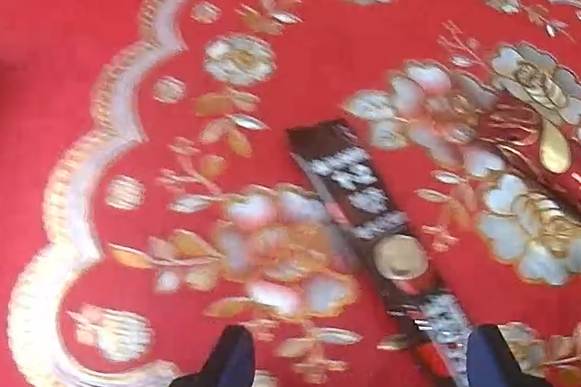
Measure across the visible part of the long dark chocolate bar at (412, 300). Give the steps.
True span ≈ 2.0 cm
Endpoints: (390, 314), (443, 283)
Apparent span = √((443 − 390)² + (314 − 283)²) = 61 px
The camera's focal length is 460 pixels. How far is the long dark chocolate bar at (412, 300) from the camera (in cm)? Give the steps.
Distance = focal length × true span / apparent span = 460 × 2.0 / 61 = 15.1 cm
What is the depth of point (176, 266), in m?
0.138
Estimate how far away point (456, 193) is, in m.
0.174
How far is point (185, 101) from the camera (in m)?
0.161
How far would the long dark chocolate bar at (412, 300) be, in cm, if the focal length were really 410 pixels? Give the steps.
Distance = focal length × true span / apparent span = 410 × 2.0 / 61 = 13.4 cm
